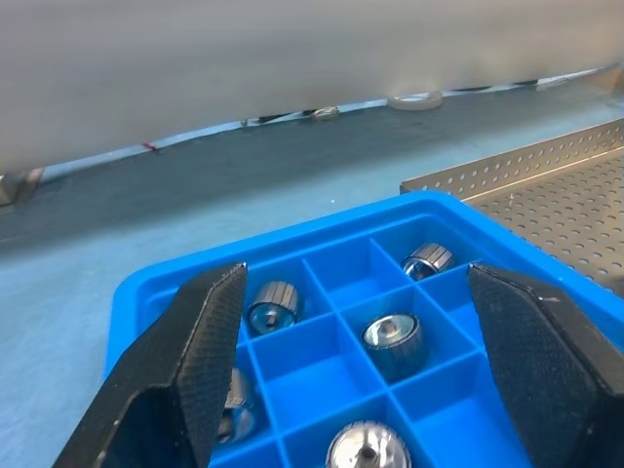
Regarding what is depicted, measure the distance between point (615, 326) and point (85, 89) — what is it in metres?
0.590

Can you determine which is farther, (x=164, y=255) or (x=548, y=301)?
(x=164, y=255)

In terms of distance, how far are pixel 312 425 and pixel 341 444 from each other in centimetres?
1.4

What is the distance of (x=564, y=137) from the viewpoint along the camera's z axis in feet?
1.300

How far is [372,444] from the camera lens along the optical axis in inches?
5.92

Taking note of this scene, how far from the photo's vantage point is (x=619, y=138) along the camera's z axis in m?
0.432

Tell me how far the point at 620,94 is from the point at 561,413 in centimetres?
76.2

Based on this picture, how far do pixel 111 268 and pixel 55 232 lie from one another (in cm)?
12.9

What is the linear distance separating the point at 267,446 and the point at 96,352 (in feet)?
0.516

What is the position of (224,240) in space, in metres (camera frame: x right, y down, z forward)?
(-0.080, 0.003, 0.357)

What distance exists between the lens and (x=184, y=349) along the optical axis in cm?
6.5

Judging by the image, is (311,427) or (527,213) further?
(527,213)

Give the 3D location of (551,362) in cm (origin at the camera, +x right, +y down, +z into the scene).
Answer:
(4.3, 2.2, 6.8)

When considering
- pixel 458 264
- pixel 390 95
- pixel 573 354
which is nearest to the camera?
pixel 573 354

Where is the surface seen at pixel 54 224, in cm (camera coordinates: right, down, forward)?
(-28.9, -1.5, 42.8)

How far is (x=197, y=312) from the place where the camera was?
0.073 m

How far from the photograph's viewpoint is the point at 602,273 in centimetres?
26.4

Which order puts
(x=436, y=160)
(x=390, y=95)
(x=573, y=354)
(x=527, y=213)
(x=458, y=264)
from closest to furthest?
1. (x=573, y=354)
2. (x=458, y=264)
3. (x=527, y=213)
4. (x=436, y=160)
5. (x=390, y=95)

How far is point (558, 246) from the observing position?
29.7 cm

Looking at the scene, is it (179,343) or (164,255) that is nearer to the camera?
(179,343)

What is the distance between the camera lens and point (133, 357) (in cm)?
6.5

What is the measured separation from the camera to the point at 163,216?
16.25 inches

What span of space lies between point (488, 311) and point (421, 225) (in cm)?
18.9
